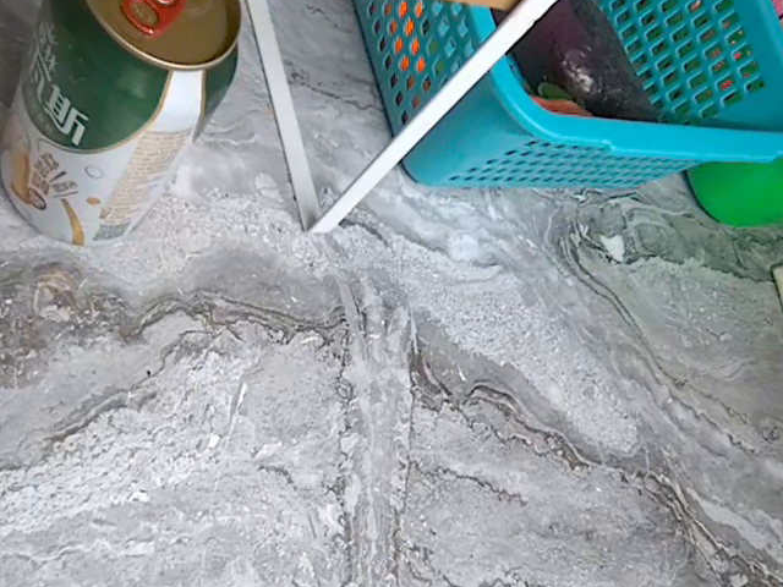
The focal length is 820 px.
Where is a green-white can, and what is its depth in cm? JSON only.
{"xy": [121, 89], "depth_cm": 25.8}
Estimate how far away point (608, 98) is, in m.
0.512
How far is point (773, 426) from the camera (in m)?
0.552
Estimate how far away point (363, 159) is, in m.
0.445
